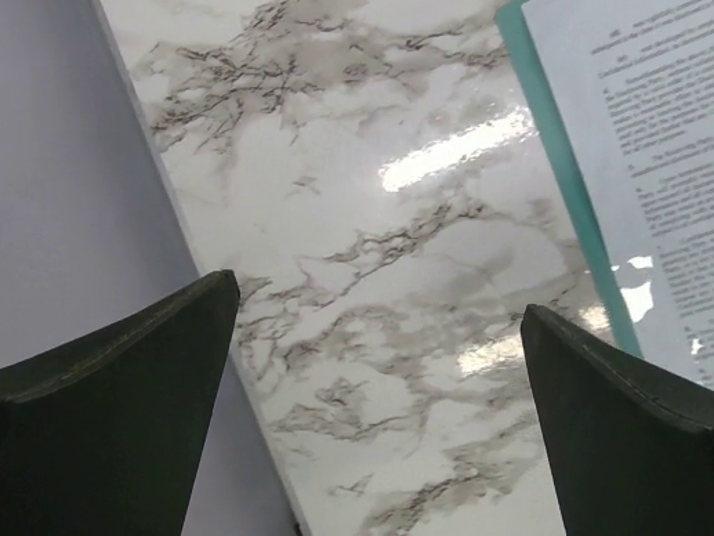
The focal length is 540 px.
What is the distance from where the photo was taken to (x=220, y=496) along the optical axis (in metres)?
0.346

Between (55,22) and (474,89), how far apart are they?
27.4 centimetres

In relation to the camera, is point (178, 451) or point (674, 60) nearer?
point (178, 451)

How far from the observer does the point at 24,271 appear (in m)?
0.283

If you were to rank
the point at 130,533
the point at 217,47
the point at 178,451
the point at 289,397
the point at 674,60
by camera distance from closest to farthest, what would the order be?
the point at 130,533 → the point at 178,451 → the point at 674,60 → the point at 217,47 → the point at 289,397

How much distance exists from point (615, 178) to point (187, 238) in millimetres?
266

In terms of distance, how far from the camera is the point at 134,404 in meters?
0.102

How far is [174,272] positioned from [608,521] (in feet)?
1.076

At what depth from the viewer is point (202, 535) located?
327 millimetres

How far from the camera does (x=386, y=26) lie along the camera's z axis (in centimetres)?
30.5

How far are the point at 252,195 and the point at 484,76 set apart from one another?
0.158m

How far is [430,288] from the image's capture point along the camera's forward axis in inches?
12.74

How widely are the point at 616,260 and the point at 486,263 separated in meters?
0.072

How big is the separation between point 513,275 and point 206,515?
0.760 ft

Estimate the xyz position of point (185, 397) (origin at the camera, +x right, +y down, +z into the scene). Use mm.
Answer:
(-39, 29, 126)

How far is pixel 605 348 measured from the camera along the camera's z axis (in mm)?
106

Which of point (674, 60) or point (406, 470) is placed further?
point (406, 470)

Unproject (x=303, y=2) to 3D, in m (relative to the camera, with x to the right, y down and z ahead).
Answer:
(-0.032, -0.157, 0.316)

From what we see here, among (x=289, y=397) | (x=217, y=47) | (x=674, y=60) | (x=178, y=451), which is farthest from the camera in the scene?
(x=289, y=397)

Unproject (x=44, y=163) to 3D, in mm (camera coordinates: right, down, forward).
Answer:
(-178, -60, 316)

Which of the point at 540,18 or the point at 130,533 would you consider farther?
the point at 540,18

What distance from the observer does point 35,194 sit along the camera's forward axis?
0.997 feet

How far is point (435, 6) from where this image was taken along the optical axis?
0.296 m
